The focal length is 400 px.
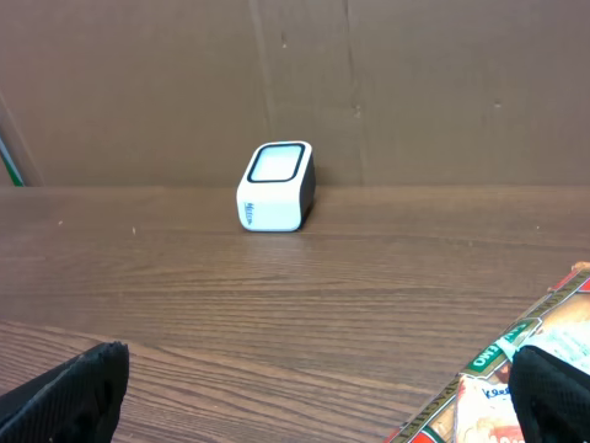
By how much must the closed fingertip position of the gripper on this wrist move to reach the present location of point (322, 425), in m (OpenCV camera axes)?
(0.014, 0.107, 0.182)

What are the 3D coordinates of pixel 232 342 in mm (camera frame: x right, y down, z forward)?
(-56, 110, 366)

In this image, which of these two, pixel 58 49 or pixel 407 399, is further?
pixel 58 49

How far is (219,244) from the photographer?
0.537m

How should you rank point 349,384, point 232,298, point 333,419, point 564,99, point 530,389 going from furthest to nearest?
1. point 564,99
2. point 232,298
3. point 349,384
4. point 333,419
5. point 530,389

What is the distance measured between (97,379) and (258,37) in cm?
59.6

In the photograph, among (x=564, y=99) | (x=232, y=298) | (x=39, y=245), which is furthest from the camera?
(x=39, y=245)

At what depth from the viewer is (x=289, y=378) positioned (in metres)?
0.318

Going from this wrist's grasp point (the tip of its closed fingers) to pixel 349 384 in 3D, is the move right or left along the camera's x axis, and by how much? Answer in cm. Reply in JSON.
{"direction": "right", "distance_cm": 3.7}

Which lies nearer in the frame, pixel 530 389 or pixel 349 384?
pixel 530 389

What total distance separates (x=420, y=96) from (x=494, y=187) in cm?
16.7

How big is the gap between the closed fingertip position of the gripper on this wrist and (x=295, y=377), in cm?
24.1

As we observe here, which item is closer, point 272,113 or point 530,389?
point 530,389

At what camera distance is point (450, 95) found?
1.750ft

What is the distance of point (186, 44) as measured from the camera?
64.9cm

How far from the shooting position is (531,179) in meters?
0.543

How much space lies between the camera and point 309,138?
0.643 metres

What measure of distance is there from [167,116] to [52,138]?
0.337m

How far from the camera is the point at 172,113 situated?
725mm

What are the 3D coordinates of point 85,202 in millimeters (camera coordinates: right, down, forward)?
(-396, -36, 776)

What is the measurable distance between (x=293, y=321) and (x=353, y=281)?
0.268 feet

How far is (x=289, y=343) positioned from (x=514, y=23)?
0.458 meters

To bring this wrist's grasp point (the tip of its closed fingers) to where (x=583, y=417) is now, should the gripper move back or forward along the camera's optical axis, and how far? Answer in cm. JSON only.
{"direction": "back", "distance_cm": 2.8}

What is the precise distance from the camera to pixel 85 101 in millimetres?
797

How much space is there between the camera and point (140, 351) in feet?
1.238

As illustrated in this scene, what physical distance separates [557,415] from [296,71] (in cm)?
58.9

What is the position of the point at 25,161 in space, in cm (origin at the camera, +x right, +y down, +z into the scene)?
(-63.8, -14.1, 97.4)
